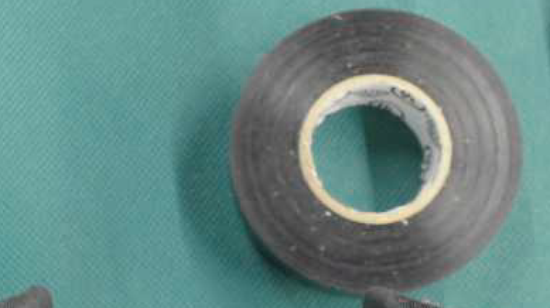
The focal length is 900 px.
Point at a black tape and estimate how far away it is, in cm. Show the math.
Pixel: (454, 96)
Edges: (232, 151), (521, 151)
Apparent size = 521 - 232 = 289 px
Actual size ≈ 6.8 cm
Distance = focal length × actual size / apparent size = 900 × 6.8 / 289 = 21.2 cm
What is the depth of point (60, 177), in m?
0.234
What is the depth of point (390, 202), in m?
0.231
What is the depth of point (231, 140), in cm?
21.6
